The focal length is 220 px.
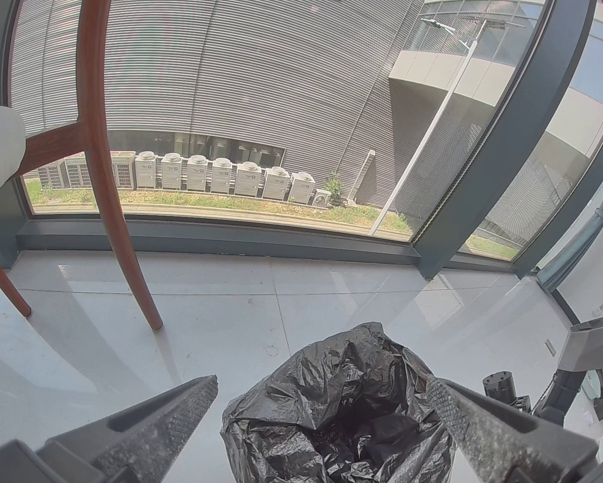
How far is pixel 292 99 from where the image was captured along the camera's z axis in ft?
1.608

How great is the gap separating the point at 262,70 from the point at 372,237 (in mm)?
658

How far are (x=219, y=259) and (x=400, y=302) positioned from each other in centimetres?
59.3

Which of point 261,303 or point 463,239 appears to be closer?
point 261,303

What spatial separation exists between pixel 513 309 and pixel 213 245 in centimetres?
160.2

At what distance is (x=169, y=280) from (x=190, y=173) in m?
0.273

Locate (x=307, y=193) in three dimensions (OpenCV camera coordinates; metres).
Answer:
(0.019, -0.144, 0.665)

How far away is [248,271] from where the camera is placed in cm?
59.7

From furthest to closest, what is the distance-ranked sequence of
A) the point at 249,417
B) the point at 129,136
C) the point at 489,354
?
1. the point at 489,354
2. the point at 129,136
3. the point at 249,417

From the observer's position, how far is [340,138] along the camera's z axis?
58.1cm

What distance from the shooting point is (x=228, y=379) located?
365mm

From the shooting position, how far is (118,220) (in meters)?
0.236

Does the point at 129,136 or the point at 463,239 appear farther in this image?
the point at 463,239

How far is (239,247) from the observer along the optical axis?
23.94 inches

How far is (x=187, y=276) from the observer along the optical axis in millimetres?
522

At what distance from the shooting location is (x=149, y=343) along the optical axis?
1.196 ft

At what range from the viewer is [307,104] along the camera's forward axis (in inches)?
19.88

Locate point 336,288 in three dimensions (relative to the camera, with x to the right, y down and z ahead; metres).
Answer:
(0.107, 0.140, 0.651)

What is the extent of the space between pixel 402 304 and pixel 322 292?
29.4cm

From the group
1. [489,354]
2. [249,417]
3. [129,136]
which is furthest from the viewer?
[489,354]

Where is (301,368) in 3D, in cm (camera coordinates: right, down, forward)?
(-0.1, 12.2, 19.3)

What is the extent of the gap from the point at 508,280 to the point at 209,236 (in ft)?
6.431

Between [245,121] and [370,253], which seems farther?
[370,253]
